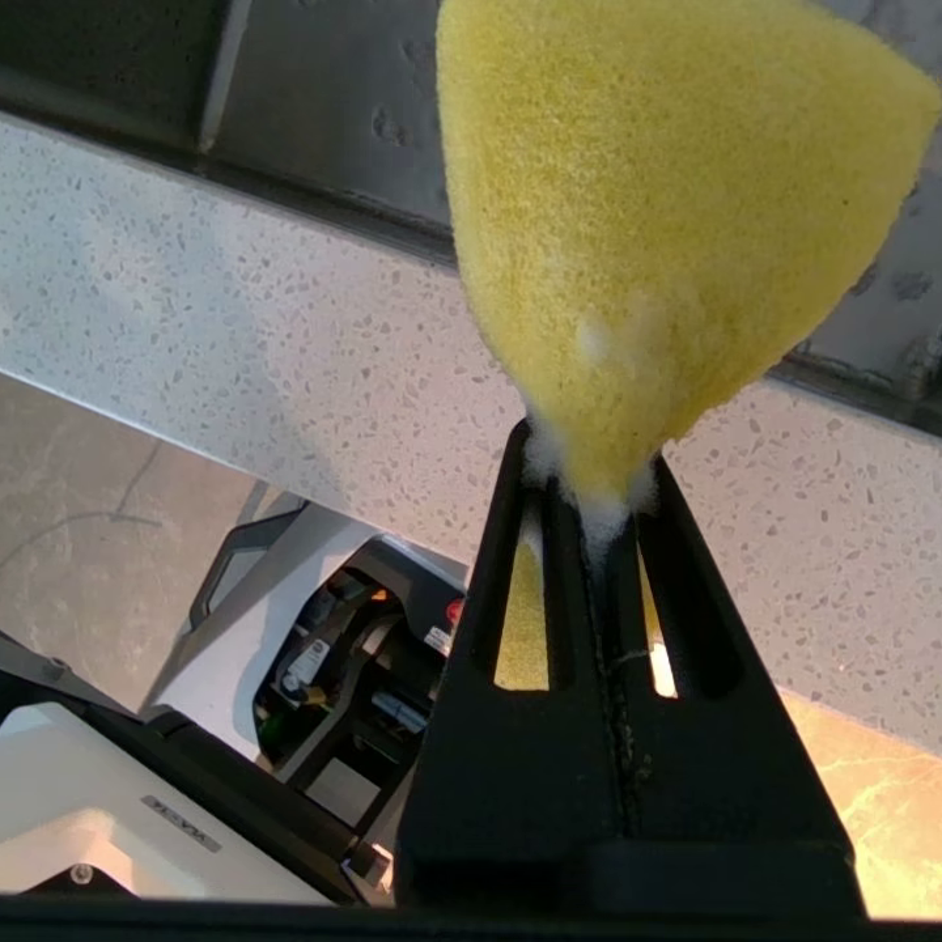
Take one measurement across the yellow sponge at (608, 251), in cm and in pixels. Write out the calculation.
True span ≈ 4.9 cm
Edges: (458, 251), (874, 251)
Span in pixels = 874 − 458 = 416 px
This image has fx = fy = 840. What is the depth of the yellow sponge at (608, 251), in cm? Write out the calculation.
Depth = focal length × true span ÷ span in pixels = 840 × 4.9 ÷ 416 = 9.9 cm
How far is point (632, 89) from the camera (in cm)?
9.1
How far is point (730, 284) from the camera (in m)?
0.10
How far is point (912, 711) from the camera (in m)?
0.29
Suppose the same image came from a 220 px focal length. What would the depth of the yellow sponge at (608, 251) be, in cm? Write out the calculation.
Depth = focal length × true span ÷ span in pixels = 220 × 4.9 ÷ 416 = 2.6 cm
